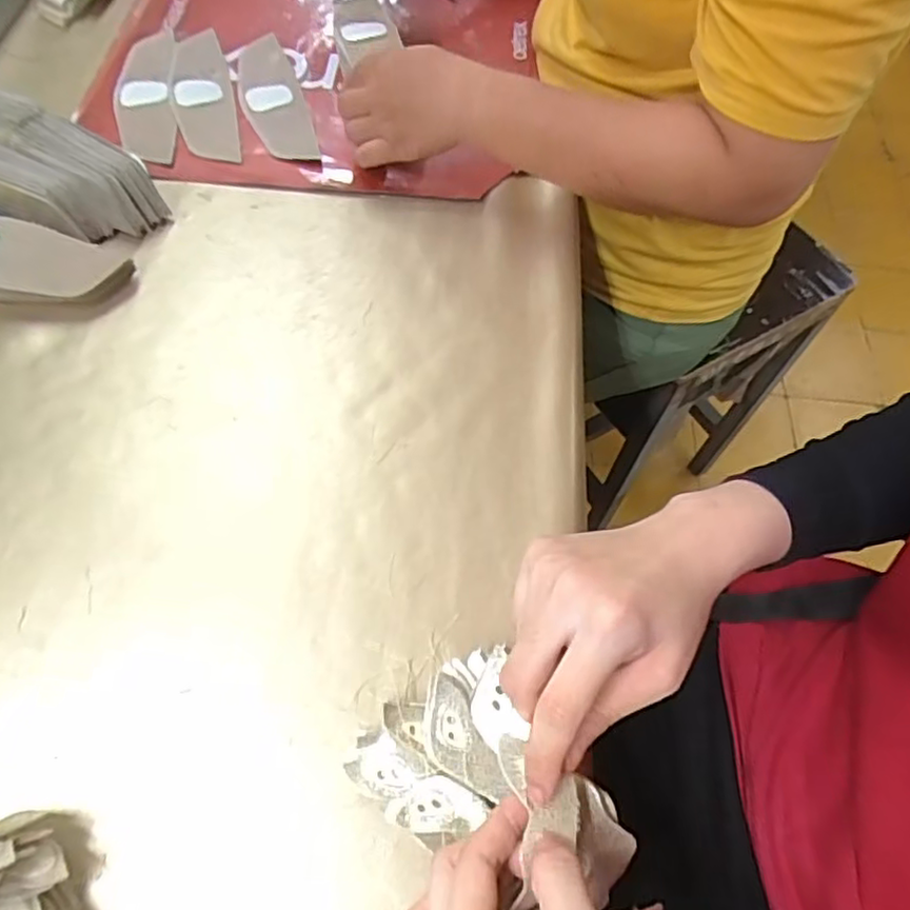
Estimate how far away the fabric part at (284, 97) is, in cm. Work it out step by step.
Edges: (254, 40), (306, 161)
Real size ~ 11.7 cm
Apparent size = sqrt((306 - 254)**2 + (161 - 40)**2) = 132 px
Focal length ~ 680 px
Depth = focal length * real size / apparent size = 680 * 11.7 / 132 = 60.3 cm
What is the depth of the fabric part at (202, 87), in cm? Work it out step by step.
Edges: (196, 34), (217, 161)
Real size ~ 11.5 cm
Apparent size = sqrt((217 - 196)**2 + (161 - 34)**2) = 129 px
Depth = focal length * real size / apparent size = 680 * 11.5 / 129 = 60.6 cm
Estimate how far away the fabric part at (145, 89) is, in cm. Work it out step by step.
Edges: (163, 30), (165, 165)
Real size ~ 12.0 cm
Apparent size = sqrt((165 - 163)**2 + (165 - 30)**2) = 135 px
Depth = focal length * real size / apparent size = 680 * 12.0 / 135 = 60.4 cm
